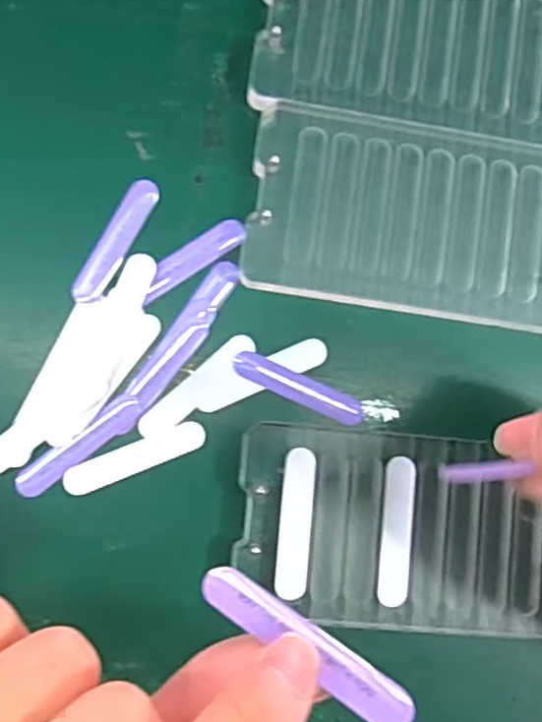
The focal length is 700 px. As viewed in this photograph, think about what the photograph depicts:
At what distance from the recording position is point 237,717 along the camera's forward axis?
12.7 centimetres

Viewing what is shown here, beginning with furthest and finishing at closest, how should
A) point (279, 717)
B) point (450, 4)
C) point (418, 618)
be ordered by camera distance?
point (450, 4)
point (418, 618)
point (279, 717)

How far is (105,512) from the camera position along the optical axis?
24.8 cm

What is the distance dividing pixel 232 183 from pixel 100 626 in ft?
0.546

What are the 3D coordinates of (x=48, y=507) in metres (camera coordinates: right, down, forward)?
(-0.078, 0.051, 0.244)

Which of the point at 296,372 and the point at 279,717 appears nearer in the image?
the point at 279,717

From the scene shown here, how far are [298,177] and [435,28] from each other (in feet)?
0.261

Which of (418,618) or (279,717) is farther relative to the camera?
(418,618)

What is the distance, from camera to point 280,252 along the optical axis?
0.830 ft

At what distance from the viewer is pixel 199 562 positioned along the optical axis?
9.81 inches

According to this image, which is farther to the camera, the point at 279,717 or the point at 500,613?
the point at 500,613

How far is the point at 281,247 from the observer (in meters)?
0.253

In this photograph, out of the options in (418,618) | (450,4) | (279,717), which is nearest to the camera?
(279,717)

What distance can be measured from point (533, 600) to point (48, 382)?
0.618 ft

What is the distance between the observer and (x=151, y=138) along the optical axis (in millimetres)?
263

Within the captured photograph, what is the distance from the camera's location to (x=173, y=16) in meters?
0.272

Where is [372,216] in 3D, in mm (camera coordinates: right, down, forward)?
(37, -52, 258)

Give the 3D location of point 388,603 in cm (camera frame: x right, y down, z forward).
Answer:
(4.0, 8.4, 24.3)

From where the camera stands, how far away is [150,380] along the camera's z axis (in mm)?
251

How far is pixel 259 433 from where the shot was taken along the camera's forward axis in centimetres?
24.9

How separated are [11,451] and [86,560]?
46 millimetres

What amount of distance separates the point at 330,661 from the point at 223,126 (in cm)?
19.6

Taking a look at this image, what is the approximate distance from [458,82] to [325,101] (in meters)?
0.052
